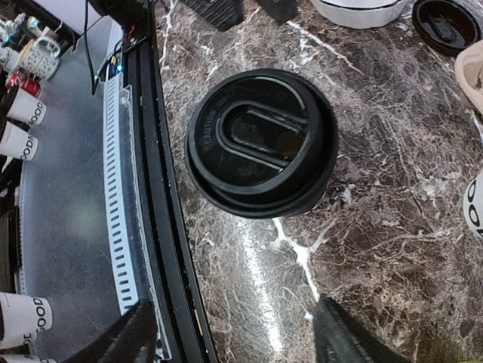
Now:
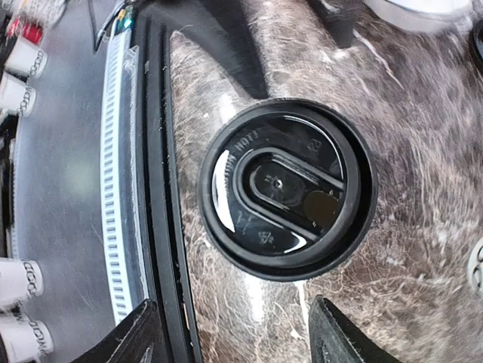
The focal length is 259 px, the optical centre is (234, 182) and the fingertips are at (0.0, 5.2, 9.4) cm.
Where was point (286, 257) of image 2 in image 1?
[264, 184]
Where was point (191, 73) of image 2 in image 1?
[180, 99]
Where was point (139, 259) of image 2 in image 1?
[147, 271]
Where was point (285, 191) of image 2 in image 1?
[260, 133]
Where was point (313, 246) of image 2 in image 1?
[286, 168]
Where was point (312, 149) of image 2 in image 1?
[278, 99]
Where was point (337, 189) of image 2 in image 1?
[302, 124]
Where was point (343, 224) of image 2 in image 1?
[309, 146]
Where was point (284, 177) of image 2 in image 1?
[258, 123]
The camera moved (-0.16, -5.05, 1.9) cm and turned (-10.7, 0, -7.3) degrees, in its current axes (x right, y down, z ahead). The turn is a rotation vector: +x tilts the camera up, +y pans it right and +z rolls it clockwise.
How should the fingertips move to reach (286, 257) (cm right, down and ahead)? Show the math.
In image 1: (264, 184)
Lens distortion: small
Corrected for the turn = (264, 184) rotated by (10.7, 0, 7.3) degrees = (267, 139)
Shift in y = 139 − 257 = -118 px
Pixels from centre = 139 − 182 = -43 px
Depth = (focal length × move down − pixels from centre × move ahead) ÷ shift = (259 × (-5.05) − (-43) × 1.9) ÷ (-118) = (-1307.95 − (-81.7)) ÷ (-118) = -1226.25 ÷ (-118) = 10.4 cm
Right of the camera ≈ 2.2 cm
Down from the camera ≈ 3.2 cm
From the fingertips = (right, down, depth) − fingertips = (2.2, 3.2, 10.4) − (0.0, 5.2, 9.4) = (2.2, -2.0, 1.0) cm
If I closed now, would that point be between the fingertips? no
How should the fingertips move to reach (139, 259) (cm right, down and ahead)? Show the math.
In image 1: (147, 271)
Lens distortion: significant, but it mostly cancels in the depth
Corrected for the turn = (147, 271) rotated by (10.7, 0, 7.3) degrees = (143, 209)
Shift in y = 209 − 259 = -50 px
Pixels from centre = 209 − 182 = 27 px
Depth = (focal length × move down − pixels from centre × move ahead) ÷ shift = (259 × (-5.05) − 27 × 1.9) ÷ (-50) = (-1307.95 − 51.3) ÷ (-50) = -1359.25 ÷ (-50) = 27.2 cm
Right of the camera ≈ -10.9 cm
Down from the camera ≈ 8.7 cm
From the fingertips = (right, down, depth) − fingertips = (-10.9, 8.7, 27.2) − (0.0, 5.2, 9.4) = (-10.9, 3.5, 17.8) cm
If I closed now, would that point be between the fingertips? no
